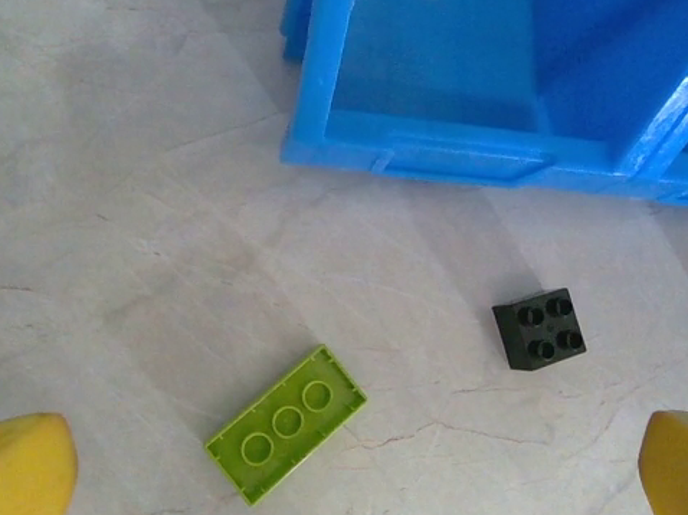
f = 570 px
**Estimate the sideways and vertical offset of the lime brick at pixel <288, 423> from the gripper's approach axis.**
left by 27mm; down by 103mm

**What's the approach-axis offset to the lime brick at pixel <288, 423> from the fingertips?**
about 108mm

